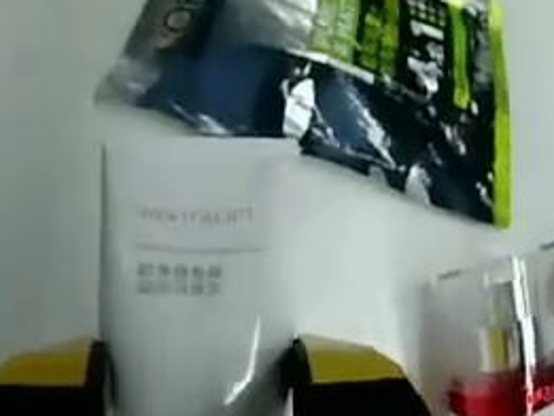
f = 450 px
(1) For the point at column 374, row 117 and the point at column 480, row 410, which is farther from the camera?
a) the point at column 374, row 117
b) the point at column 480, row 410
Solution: a
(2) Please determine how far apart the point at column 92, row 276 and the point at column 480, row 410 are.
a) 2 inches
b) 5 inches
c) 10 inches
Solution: b
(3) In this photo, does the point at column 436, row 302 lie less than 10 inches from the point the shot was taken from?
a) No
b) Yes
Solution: b
